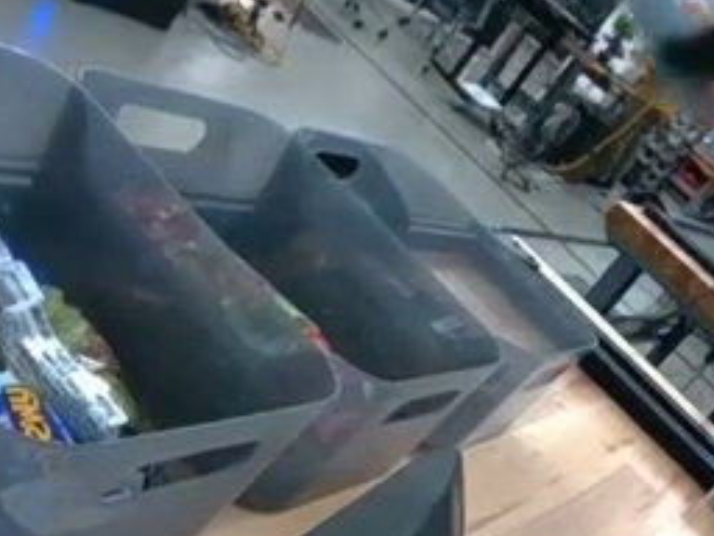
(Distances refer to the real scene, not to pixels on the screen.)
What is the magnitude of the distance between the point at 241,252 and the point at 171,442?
0.28 m

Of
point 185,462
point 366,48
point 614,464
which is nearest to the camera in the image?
point 185,462

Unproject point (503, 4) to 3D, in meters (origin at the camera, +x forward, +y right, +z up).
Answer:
(4.239, 0.684, 1.217)

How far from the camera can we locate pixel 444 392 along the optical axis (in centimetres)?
40.8

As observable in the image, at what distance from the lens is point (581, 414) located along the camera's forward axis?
69.8 centimetres

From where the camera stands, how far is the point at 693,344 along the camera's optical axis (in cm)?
113.8

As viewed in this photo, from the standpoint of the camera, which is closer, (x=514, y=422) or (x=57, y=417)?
(x=57, y=417)

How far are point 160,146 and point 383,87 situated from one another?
413.8 centimetres

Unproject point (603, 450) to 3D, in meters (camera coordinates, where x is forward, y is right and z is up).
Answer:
(0.662, 0.186, -0.139)

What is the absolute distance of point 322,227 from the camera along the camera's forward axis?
51.7 cm

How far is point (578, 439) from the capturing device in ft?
2.13

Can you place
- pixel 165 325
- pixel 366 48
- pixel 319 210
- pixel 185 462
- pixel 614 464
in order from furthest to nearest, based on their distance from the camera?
pixel 366 48 > pixel 614 464 > pixel 319 210 > pixel 165 325 > pixel 185 462

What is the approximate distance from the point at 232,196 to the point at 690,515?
1.345 feet

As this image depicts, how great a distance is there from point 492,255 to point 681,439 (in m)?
0.25

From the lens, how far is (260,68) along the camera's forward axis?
12.407 feet

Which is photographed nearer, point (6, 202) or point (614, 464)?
point (6, 202)

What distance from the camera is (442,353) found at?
0.47 metres

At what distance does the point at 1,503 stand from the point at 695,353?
3.396 ft

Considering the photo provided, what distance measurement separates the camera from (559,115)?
4120 millimetres

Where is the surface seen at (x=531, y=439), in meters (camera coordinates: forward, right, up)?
(0.598, 0.117, -0.116)

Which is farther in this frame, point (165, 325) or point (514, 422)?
point (514, 422)

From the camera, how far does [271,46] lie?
13.251 feet

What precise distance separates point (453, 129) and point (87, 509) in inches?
156.14
